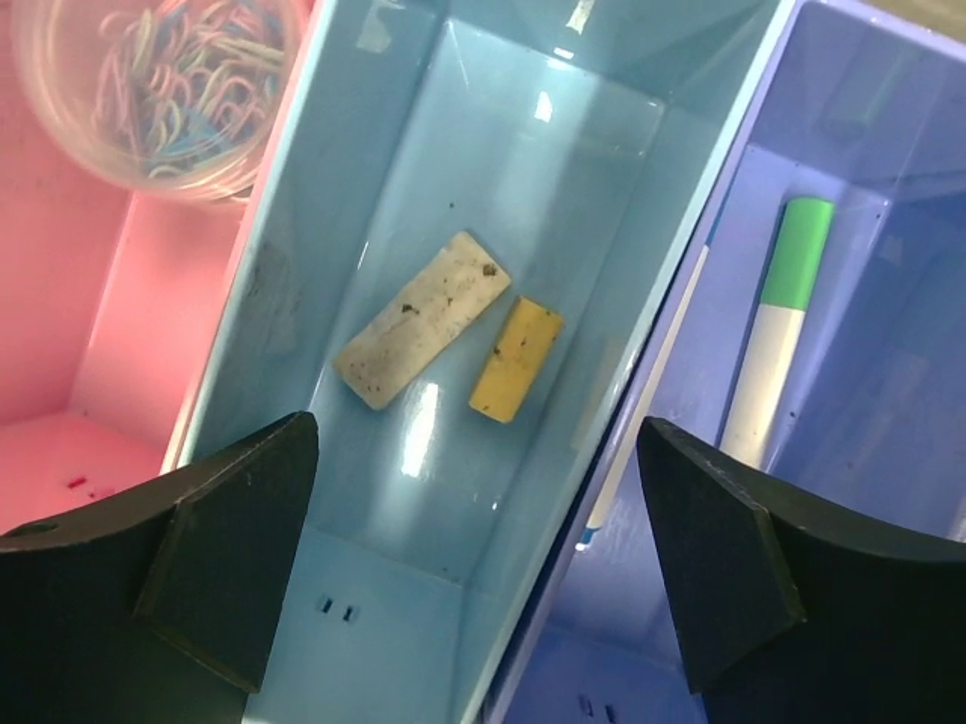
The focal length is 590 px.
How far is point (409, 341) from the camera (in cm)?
18.9
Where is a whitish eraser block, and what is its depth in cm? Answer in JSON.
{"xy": [461, 282], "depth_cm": 18.6}
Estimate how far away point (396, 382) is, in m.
0.19
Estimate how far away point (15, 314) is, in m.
0.19
